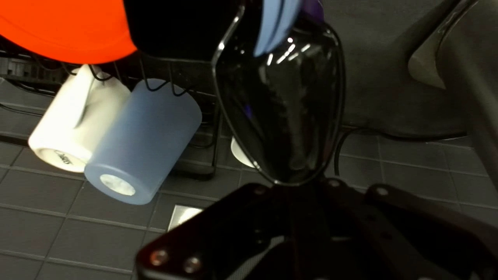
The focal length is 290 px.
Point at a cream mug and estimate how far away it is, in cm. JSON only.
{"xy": [74, 120], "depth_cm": 28.4}
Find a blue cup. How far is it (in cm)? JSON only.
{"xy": [144, 140], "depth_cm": 28.7}
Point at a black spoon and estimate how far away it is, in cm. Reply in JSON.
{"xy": [280, 117], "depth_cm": 11.5}
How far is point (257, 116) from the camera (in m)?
0.116
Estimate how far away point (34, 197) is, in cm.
33.8
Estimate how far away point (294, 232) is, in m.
0.088
